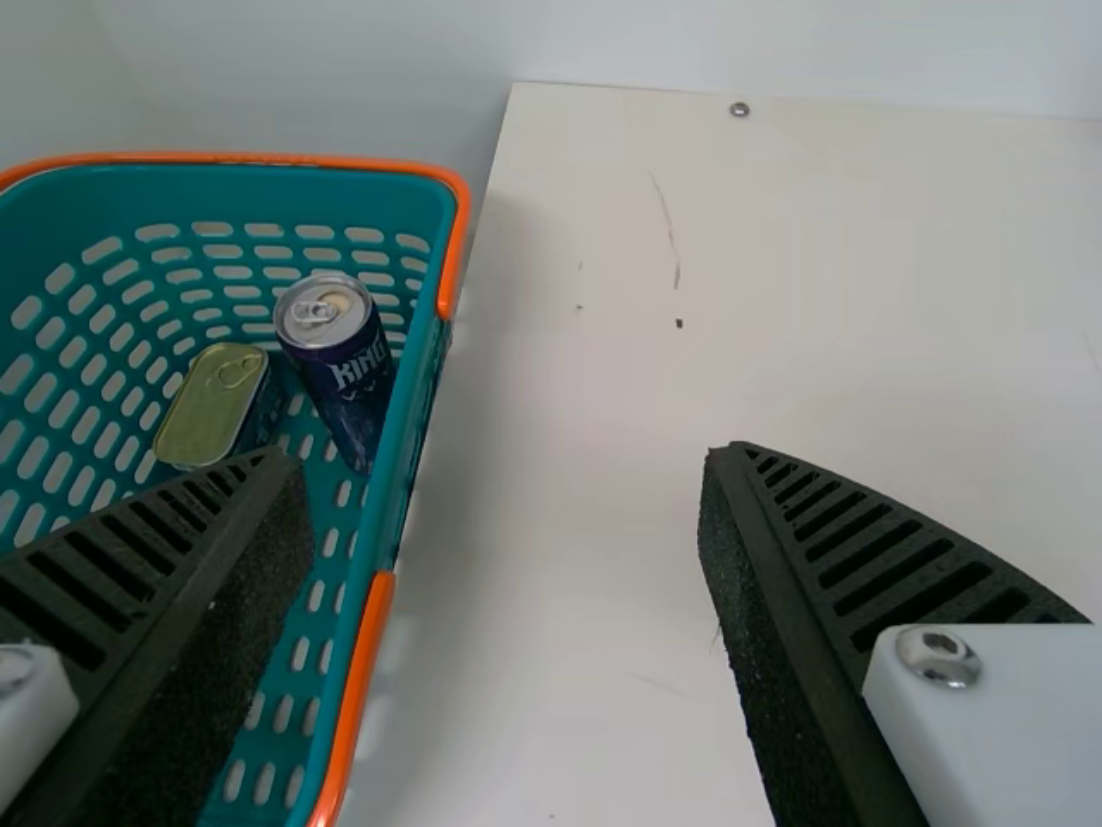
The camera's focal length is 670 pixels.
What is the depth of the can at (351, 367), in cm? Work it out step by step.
Real span ≈ 5.2 cm
Endpoints: (307, 390), (387, 350)
Apparent span = √((387 - 307)² + (390 - 350)²) = 89 px
Distance from the camera = focal length × real span / apparent span = 670 × 5.2 / 89 = 39.1 cm
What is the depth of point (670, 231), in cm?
42.4
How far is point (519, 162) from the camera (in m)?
0.46
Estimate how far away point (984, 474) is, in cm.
33.3
